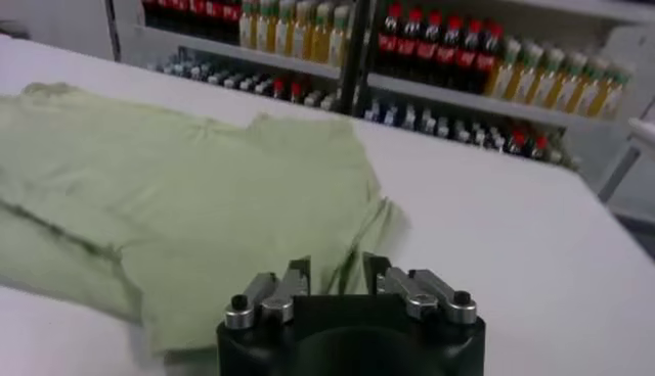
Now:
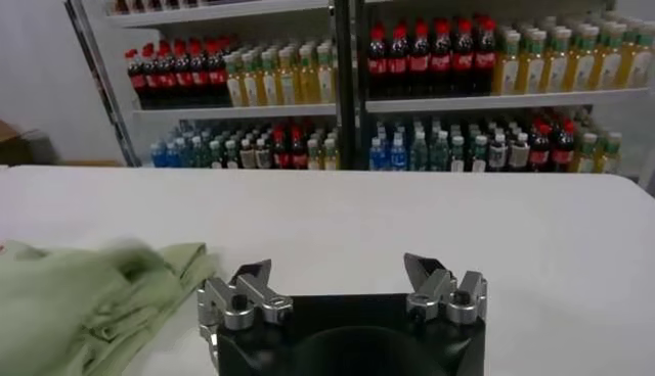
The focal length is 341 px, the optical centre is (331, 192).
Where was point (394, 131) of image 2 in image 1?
[387, 109]
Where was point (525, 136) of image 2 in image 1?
[502, 141]
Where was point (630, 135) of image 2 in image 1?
[589, 162]
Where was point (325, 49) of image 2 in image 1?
[343, 14]
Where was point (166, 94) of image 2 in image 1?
[174, 17]
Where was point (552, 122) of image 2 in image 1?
[527, 135]
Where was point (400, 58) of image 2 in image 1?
[410, 40]
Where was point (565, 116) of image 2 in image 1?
[539, 134]
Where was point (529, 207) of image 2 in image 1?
[493, 177]
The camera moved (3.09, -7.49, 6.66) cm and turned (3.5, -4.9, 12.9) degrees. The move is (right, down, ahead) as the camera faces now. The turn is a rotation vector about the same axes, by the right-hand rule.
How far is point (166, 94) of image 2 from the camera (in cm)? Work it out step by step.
Match in image 1: (174, 17)
Lens distortion: small
Corrected for the turn = (174, 17) rotated by (-3.5, 4.9, -12.9) degrees = (181, 82)
Parallax in x = 181 - 166 = 15 px
Pixels from centre = 181 - 331 = -150 px
Depth = (focal length · move right - pixels from centre · move ahead) / parallax = (341 · 3.09 - (-150) · 6.66) / 15 = (1053.69 - (-999)) / 15 = 2052.69 / 15 = 136.8 cm
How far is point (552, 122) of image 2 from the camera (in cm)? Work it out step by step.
Match in image 1: (527, 135)
Lens distortion: small
Corrected for the turn = (527, 135) rotated by (-3.5, 4.9, -12.9) degrees = (548, 106)
Parallax in y = 106 - 122 = -16 px
Pixels from centre = 106 - 192 = -86 px
Depth = (focal length · move down - pixels from centre · move ahead) / parallax = (341 · (-7.49) - (-86) · 6.66) / (-16) = (-2554.09 - (-572.76)) / (-16) = -1981.33 / (-16) = 123.8 cm
